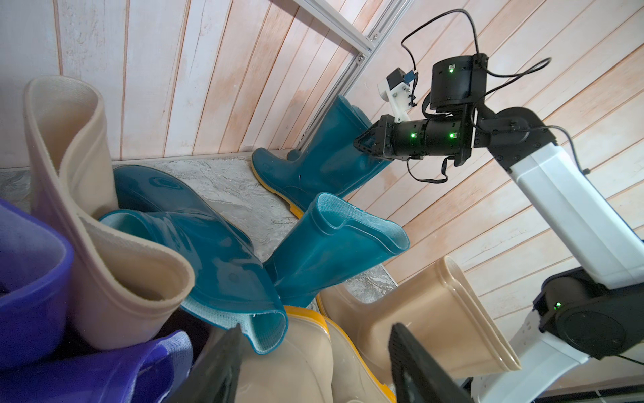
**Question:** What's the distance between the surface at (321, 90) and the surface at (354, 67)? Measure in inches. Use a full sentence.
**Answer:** The surface at (354, 67) lies at a distance from the surface at (321, 90) of about 4.6 inches.

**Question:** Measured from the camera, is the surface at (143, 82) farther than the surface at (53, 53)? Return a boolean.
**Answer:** true

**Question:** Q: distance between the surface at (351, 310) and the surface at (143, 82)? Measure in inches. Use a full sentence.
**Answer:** Between the surface at (351, 310) and the surface at (143, 82), the distance is 20.4 inches.

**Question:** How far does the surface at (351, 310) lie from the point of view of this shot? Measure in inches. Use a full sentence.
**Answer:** The estimated depth of the surface at (351, 310) from the camera is 17.2 inches.

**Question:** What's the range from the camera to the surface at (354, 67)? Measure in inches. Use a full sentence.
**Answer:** The distance from the camera to the surface at (354, 67) is 26.6 inches.

